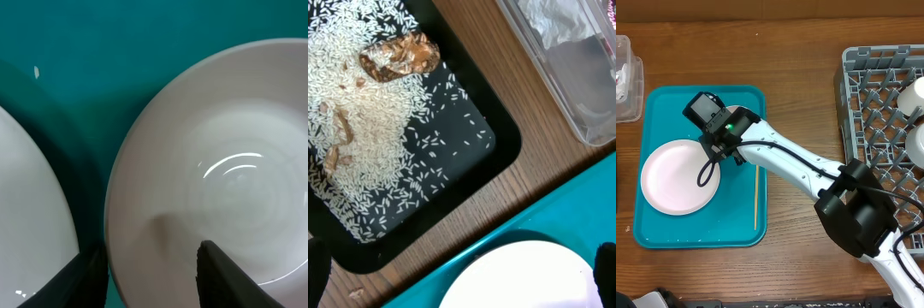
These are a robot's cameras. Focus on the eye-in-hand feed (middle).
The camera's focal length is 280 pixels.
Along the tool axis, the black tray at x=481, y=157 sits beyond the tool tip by 17.7cm.
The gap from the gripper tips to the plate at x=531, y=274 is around 22.7cm.
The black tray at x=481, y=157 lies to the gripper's right.
